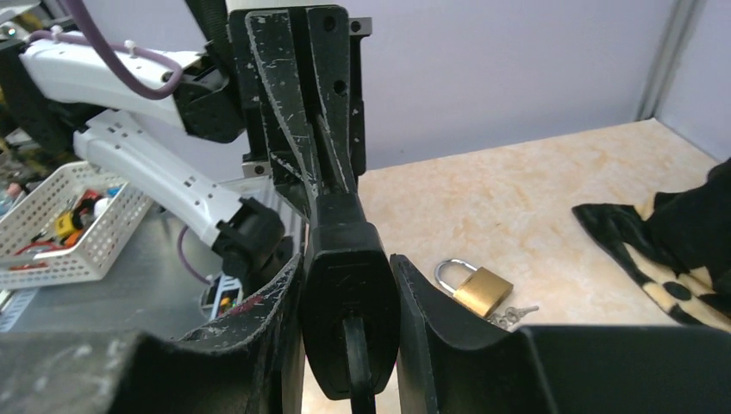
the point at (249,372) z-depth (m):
0.059
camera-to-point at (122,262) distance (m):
0.661
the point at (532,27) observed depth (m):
0.656
